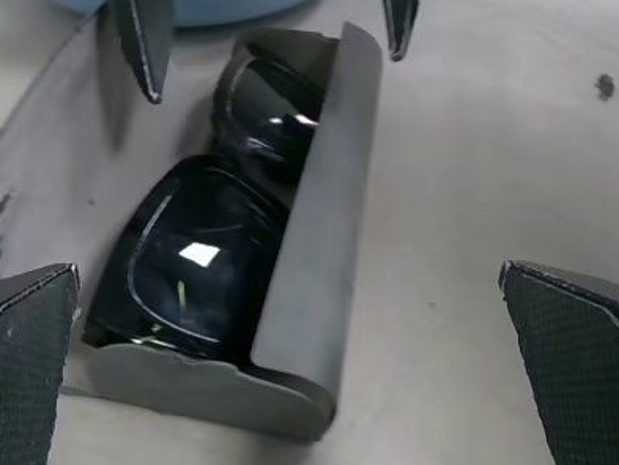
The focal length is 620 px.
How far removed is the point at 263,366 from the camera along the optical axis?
118mm

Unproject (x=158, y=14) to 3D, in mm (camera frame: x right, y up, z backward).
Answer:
(-46, 67, -185)

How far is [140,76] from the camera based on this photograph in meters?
0.17

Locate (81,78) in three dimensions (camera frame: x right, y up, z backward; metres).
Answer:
(-0.060, 0.041, -0.157)

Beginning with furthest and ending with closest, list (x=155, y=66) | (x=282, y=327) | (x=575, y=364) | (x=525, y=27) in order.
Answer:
(x=525, y=27)
(x=155, y=66)
(x=282, y=327)
(x=575, y=364)

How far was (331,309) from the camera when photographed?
0.13 meters

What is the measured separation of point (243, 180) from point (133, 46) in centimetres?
4.9

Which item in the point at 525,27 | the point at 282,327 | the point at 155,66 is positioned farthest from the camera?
the point at 525,27

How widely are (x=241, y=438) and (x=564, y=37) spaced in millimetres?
230

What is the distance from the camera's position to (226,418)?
0.447 feet

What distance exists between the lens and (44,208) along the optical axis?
0.14 m

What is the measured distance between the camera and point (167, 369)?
127mm

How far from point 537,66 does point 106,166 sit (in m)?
0.18

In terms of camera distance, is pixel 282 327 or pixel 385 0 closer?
pixel 282 327

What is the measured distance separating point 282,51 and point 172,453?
0.458 feet

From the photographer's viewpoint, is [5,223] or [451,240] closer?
[5,223]

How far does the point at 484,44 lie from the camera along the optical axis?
0.880ft

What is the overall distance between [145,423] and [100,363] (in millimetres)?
19

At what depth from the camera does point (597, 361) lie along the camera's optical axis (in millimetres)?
80

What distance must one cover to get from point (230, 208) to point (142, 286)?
3.4 centimetres

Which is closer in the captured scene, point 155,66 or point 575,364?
point 575,364

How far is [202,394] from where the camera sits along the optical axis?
131mm

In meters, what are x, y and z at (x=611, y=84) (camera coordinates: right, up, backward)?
(0.116, 0.058, -0.253)
